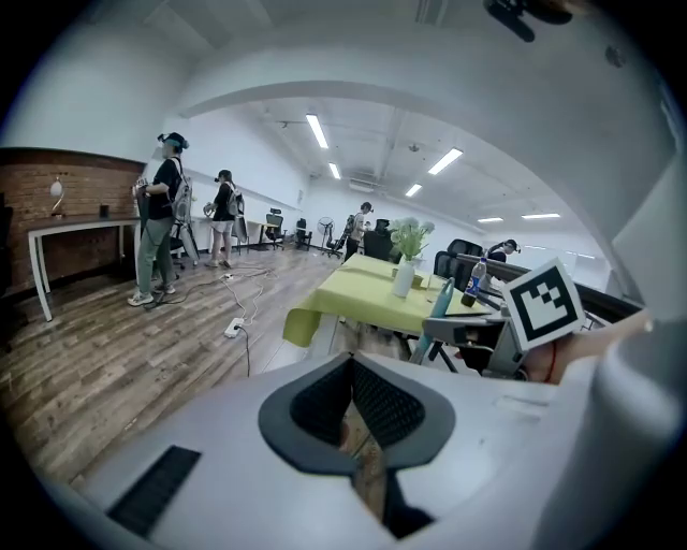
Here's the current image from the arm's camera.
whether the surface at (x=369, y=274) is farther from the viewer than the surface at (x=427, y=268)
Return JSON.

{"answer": false}

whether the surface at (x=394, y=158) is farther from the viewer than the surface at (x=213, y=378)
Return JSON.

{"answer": true}

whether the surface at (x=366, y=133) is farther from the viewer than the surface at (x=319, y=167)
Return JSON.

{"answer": false}

